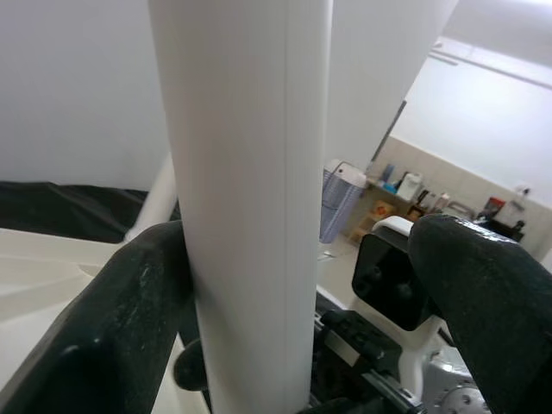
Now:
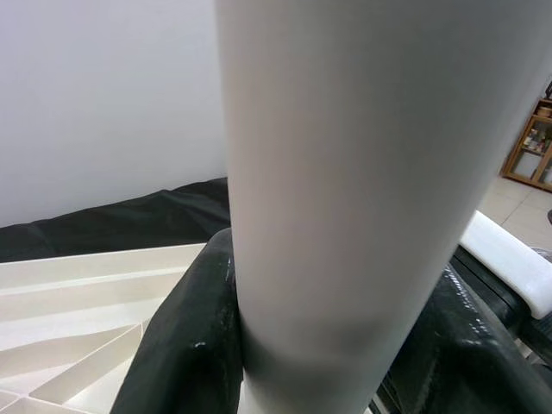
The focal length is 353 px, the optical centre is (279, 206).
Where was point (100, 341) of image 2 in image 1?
out of view
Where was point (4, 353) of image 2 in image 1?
out of view
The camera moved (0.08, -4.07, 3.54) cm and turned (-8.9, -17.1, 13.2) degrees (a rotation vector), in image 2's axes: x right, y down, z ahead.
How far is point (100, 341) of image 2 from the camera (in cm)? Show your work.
Match in image 1: out of view, so can't triangulate
Estimated depth ≈ 32.9 cm
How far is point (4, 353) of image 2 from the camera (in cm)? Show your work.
Match in image 1: out of view, so can't triangulate
Estimated depth ≈ 31.2 cm
